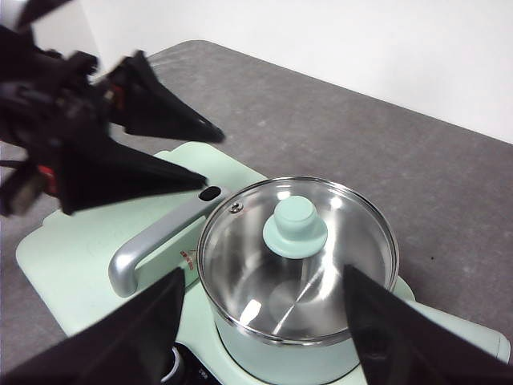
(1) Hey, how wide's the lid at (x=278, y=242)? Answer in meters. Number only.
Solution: 0.153
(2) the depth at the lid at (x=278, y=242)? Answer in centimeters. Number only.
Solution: 26.5
